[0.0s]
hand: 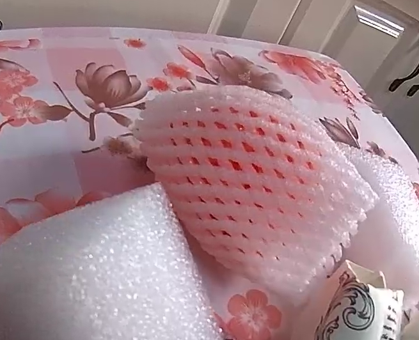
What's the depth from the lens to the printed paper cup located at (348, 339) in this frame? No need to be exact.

5 in

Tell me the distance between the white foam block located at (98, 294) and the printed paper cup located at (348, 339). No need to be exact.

4 in

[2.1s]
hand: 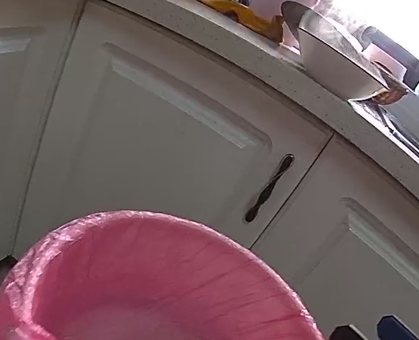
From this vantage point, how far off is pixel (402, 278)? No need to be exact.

22 in

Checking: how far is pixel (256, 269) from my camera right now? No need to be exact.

13 in

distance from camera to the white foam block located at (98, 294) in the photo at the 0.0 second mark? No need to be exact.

4 in

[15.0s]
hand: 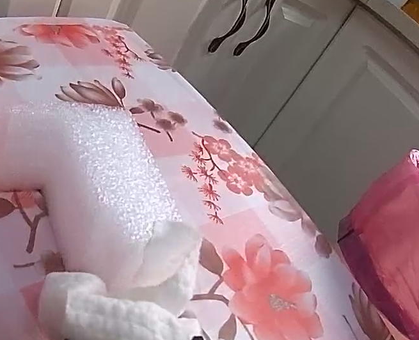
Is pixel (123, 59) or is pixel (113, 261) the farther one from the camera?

Pixel (123, 59)

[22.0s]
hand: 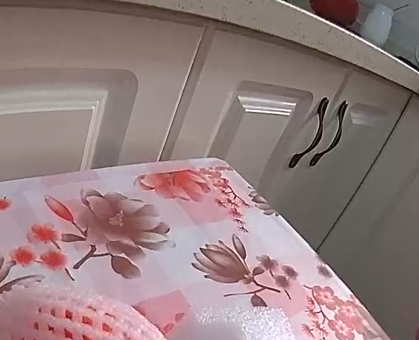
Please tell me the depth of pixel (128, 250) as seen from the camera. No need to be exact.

11 in

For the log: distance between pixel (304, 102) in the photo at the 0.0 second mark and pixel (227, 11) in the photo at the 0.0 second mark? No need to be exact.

5 in

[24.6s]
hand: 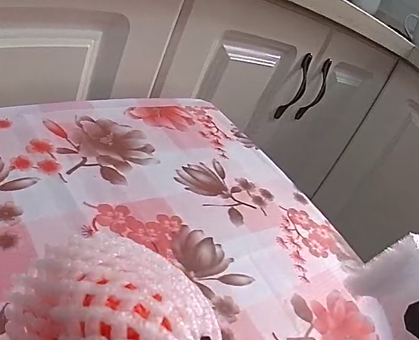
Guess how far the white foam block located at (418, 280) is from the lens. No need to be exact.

8 in

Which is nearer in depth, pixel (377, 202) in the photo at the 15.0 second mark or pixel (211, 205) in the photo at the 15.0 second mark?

Pixel (211, 205) in the photo at the 15.0 second mark

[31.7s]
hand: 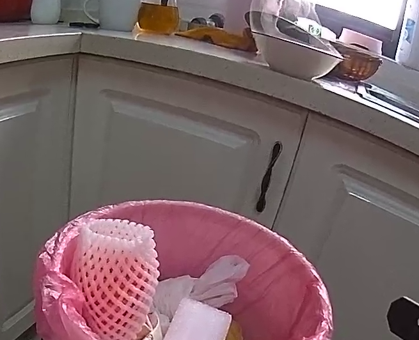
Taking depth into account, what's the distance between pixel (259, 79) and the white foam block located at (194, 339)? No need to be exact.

16 in

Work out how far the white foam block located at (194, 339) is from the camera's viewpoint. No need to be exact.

13 in

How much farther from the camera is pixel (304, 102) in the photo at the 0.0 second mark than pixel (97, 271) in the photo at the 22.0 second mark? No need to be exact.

3 in

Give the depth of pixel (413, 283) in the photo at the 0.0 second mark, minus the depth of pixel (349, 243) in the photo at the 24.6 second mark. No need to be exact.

-30 in

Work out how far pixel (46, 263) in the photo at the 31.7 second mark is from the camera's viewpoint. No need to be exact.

11 in

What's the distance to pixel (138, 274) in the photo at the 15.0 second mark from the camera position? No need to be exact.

5 in

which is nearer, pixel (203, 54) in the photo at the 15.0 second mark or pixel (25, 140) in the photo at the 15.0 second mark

Pixel (25, 140) in the photo at the 15.0 second mark

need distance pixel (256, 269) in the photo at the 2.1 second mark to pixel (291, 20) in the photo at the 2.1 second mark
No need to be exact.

23 in

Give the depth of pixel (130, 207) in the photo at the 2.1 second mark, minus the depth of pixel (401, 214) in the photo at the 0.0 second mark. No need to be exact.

20 in

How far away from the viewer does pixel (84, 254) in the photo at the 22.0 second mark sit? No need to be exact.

11 in

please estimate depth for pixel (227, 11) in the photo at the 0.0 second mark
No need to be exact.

15 in

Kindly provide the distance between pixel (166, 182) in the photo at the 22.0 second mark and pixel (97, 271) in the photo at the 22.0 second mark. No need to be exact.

6 in

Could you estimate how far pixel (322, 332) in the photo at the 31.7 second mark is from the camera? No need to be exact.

11 in

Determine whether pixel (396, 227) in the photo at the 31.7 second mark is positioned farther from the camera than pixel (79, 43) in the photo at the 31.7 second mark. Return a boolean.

False

